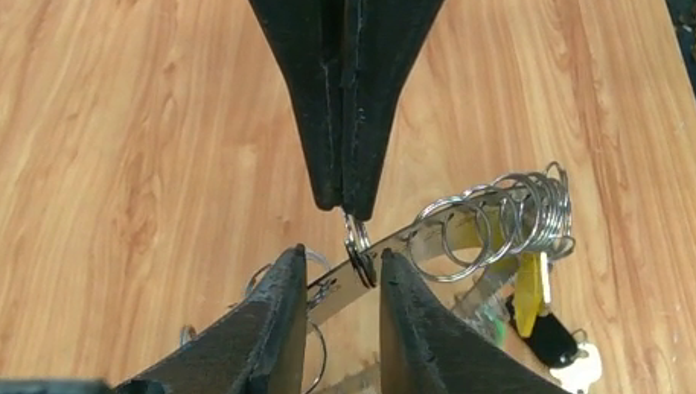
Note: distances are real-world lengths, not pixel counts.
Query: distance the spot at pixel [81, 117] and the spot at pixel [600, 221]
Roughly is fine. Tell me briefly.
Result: Around 38 centimetres, point to point.
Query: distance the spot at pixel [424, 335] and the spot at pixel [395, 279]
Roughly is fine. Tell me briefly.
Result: Around 3 centimetres, point to point.
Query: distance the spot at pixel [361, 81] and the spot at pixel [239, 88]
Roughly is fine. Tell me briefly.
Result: Around 39 centimetres, point to point.
